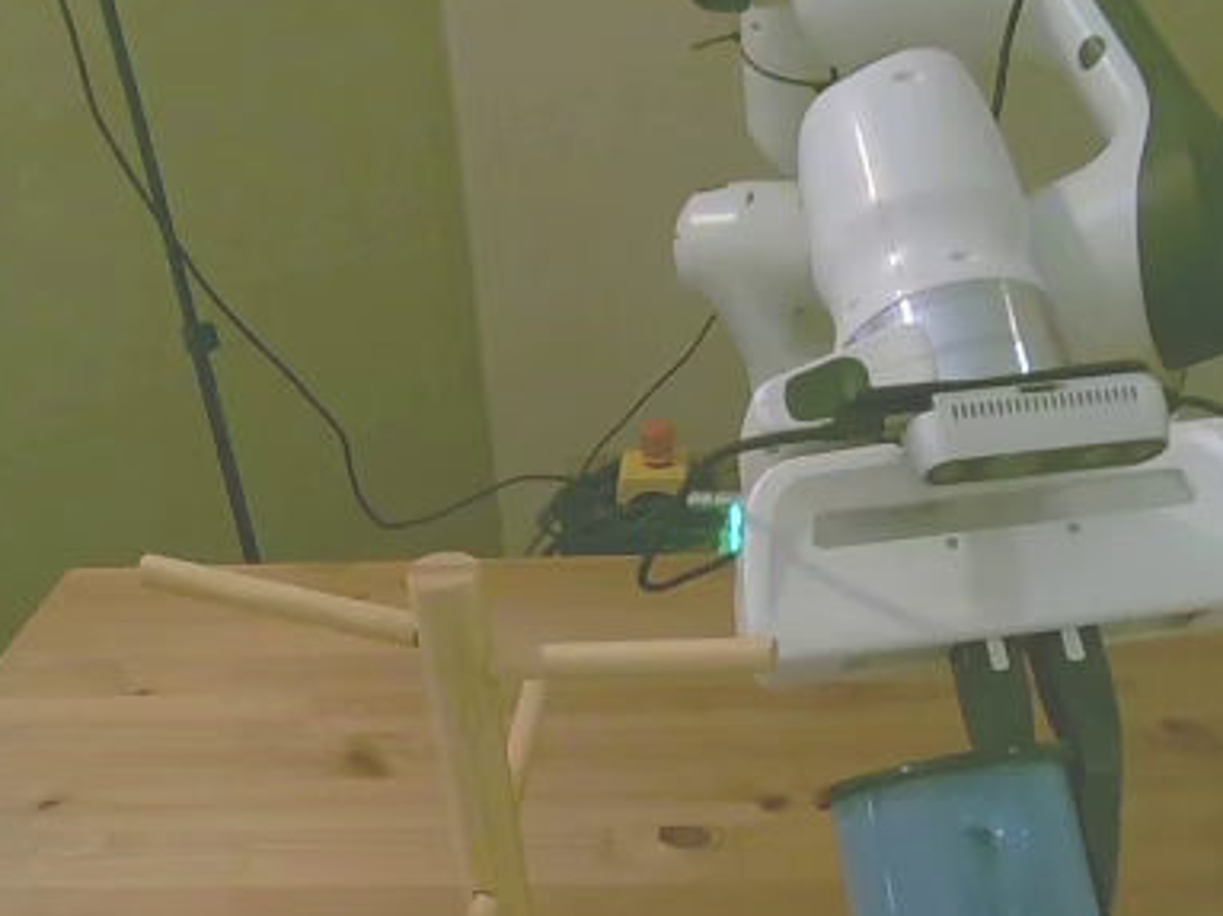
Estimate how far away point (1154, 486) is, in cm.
45.3
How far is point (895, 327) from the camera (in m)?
0.450
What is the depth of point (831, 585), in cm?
43.5
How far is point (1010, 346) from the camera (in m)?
0.440
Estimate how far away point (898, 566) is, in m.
0.438
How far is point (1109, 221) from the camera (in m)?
0.508
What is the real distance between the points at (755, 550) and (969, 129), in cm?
18.8
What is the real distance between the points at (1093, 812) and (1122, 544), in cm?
9.7
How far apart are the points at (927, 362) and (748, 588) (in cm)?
10.3
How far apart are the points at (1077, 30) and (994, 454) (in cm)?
24.1
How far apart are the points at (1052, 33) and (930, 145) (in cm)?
16.2
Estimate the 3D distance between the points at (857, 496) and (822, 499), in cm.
1.3
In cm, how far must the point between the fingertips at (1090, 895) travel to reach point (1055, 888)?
1.1
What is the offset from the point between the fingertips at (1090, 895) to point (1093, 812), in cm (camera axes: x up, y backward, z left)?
2.8, 0.1, -0.1
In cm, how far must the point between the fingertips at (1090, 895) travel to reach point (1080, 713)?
6.1
